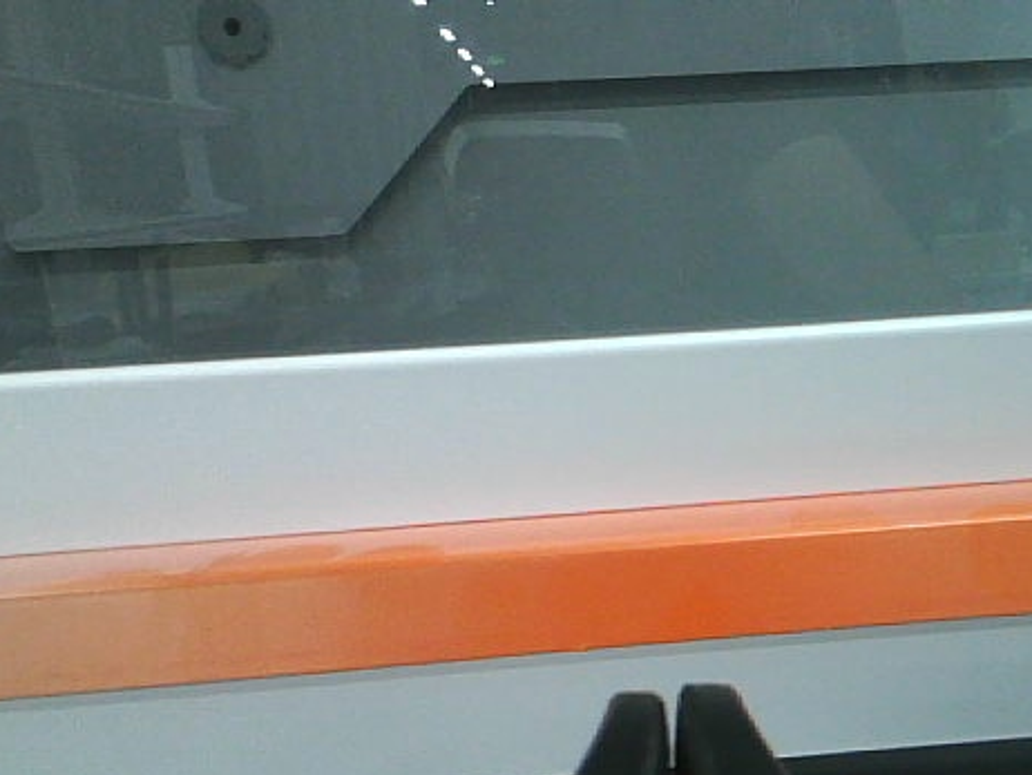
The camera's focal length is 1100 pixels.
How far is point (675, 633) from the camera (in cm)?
22.7
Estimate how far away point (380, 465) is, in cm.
23.3
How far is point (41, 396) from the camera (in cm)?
22.2
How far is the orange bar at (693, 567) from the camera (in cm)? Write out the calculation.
True span ≈ 2.8 cm
Edge pixels: (689, 509), (699, 638)
Span in pixels = √((699 − 689)² + (638 − 509)²) = 129 px
Distance from the camera = focal length × true span ÷ span in pixels = 1100 × 2.8 ÷ 129 = 23.9 cm
